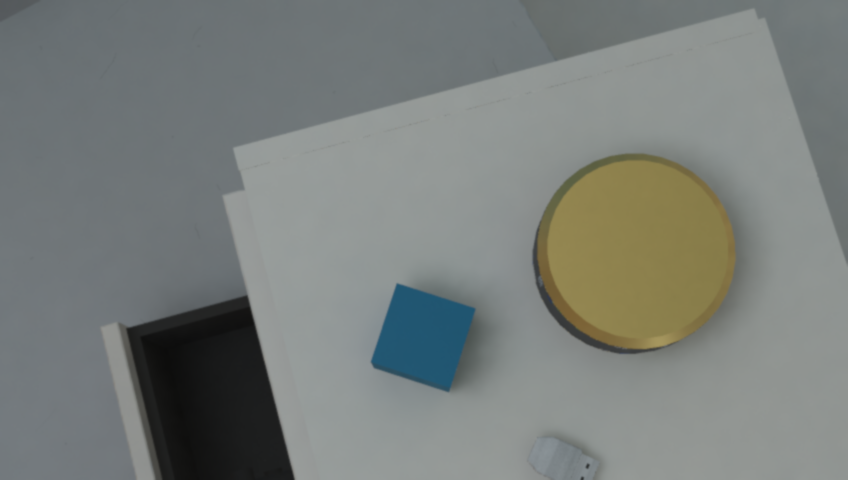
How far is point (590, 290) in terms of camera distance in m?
0.57

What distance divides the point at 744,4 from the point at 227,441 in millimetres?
1001

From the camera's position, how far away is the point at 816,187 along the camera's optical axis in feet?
2.01

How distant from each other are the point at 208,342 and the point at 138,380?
0.352 feet

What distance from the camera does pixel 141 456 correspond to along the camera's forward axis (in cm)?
87.3

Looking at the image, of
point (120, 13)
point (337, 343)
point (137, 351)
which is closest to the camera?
point (337, 343)

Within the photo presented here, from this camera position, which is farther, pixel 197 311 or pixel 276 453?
pixel 276 453

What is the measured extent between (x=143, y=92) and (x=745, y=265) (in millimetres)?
590

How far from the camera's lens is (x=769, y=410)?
59.5 centimetres

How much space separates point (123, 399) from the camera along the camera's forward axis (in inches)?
34.61

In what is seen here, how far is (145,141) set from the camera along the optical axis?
104.5cm

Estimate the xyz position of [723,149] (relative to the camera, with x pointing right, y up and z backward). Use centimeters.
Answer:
(13.7, 4.1, -61.4)

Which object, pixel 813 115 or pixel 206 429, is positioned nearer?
pixel 206 429

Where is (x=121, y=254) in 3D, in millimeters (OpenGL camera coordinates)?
(-232, -11, -1031)

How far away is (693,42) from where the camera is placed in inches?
24.51

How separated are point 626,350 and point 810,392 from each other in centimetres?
8.9

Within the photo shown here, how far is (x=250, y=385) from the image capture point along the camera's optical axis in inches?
39.36
